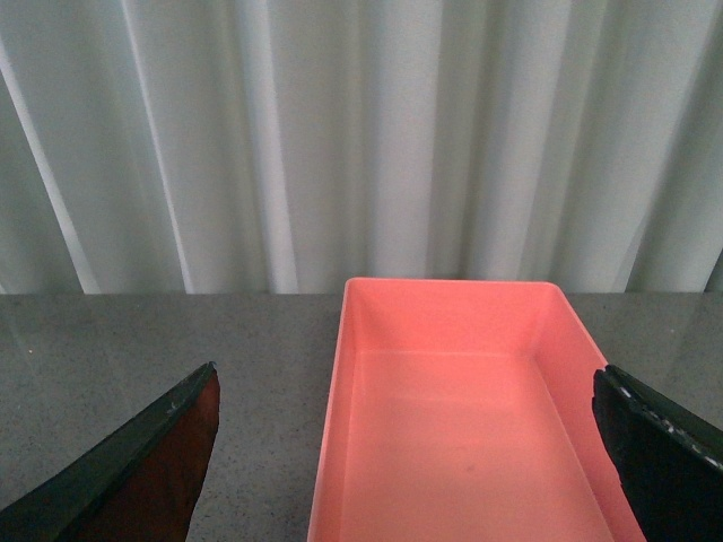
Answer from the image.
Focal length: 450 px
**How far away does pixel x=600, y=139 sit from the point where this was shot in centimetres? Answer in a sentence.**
I'd estimate 60.1 centimetres.

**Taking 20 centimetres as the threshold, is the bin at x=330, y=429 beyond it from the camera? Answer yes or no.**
yes

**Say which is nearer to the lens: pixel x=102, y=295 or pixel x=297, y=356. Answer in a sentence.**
It's pixel x=297, y=356.

